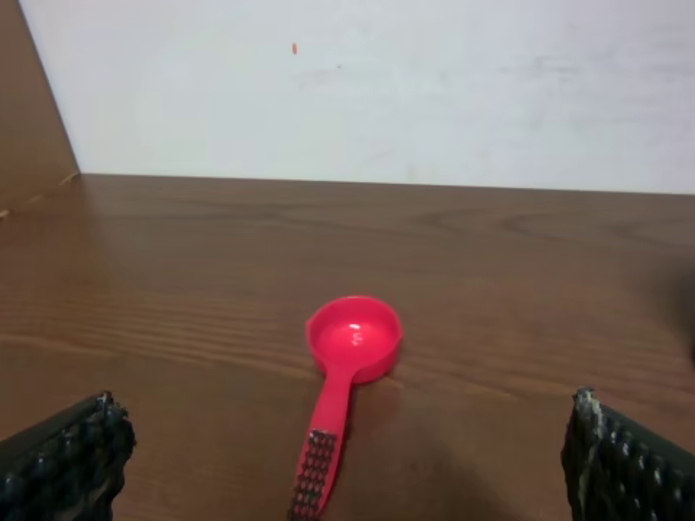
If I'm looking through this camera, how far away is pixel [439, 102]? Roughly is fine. 22 inches.
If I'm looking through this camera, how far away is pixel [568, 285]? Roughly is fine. 16 inches.
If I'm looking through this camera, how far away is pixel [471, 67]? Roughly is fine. 21 inches.
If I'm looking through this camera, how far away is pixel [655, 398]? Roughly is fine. 12 inches.
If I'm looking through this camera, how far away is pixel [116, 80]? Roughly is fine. 24 inches.
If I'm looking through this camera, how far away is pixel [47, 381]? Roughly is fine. 13 inches.
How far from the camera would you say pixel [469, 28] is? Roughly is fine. It's 20 inches away.
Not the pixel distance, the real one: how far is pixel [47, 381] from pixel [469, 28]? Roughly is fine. My estimate is 20 inches.
